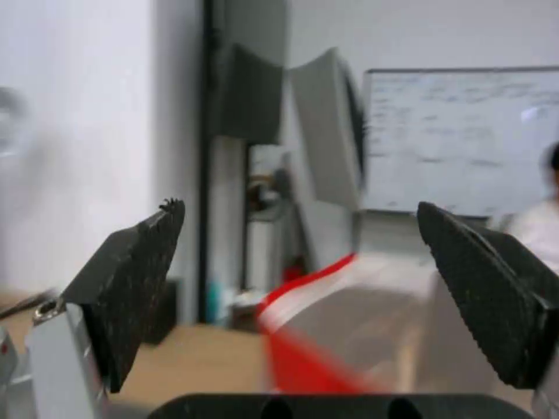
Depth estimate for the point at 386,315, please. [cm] 34.0 cm
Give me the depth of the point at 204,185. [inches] 36.3 in
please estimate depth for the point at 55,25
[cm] 78.3 cm
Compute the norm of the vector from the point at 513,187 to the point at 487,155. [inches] 12.3 in
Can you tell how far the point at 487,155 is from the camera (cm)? 249.5 cm
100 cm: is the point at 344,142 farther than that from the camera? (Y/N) Y
